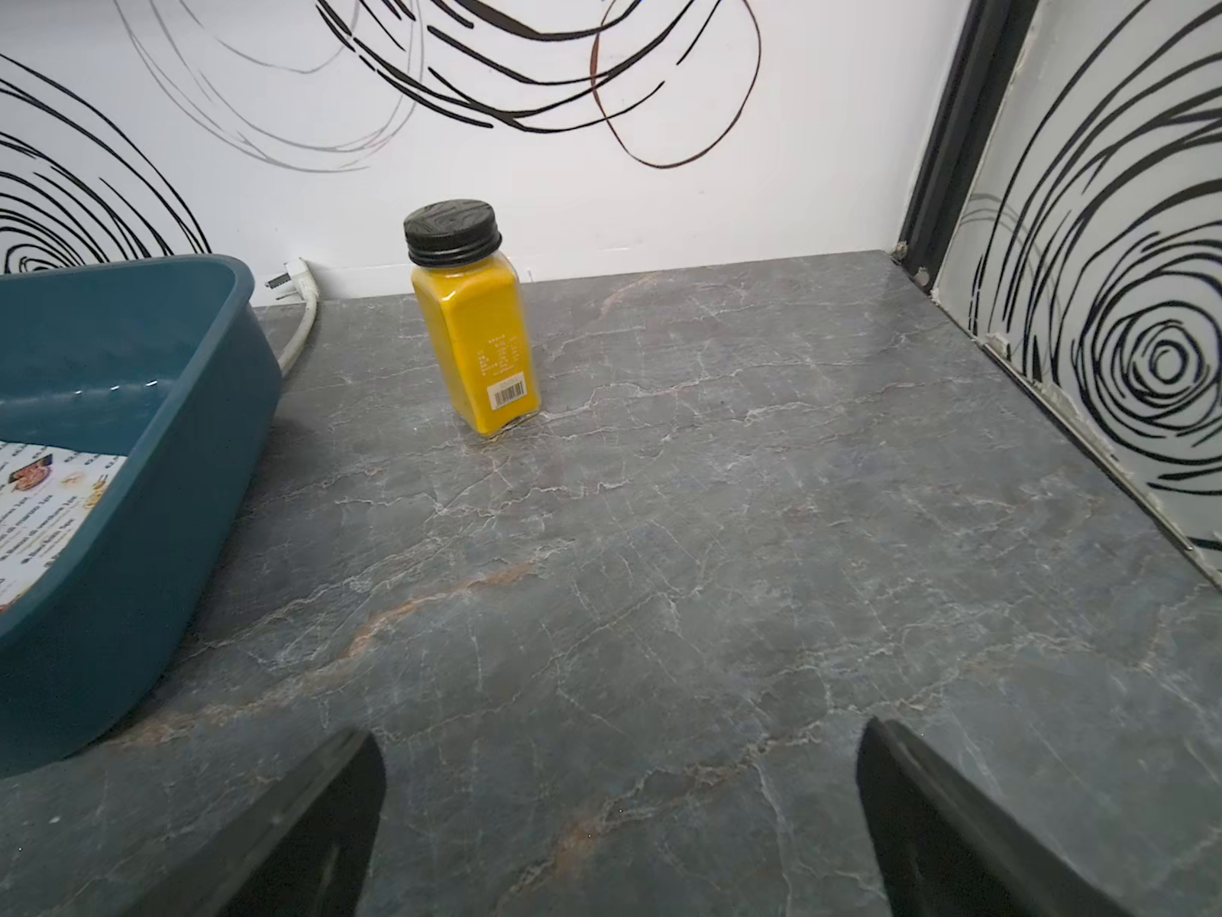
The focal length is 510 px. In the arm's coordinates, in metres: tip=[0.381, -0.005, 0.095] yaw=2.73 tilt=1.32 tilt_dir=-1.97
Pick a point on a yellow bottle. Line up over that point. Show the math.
Yellow bottle: at (463, 278)
Where the gripper would land: (638, 875)
Error right in the picture ≈ -0.073 m
Error up in the picture ≈ 0.190 m
Picture right, in the arm's axes = (cos(yaw), sin(yaw)) = (cos(2.73), sin(2.73)) = (-0.916, 0.400)
Picture up, in the arm's axes = (-sin(yaw), cos(yaw)) = (-0.400, -0.916)
Move = error right × picture right + error up × picture up = -0.073 × (-0.916, 0.400) + 0.190 × (-0.400, -0.916) = (-0.009, -0.203) m
Target = tip + move = (0.381, -0.005) + (-0.009, -0.203) = (0.372, -0.208) m
Distance to move = √((-0.009)² + (-0.203)²) = 0.203 m
Already lined up (within 0.02 m)? 0.203 ≥ 0.02, so no
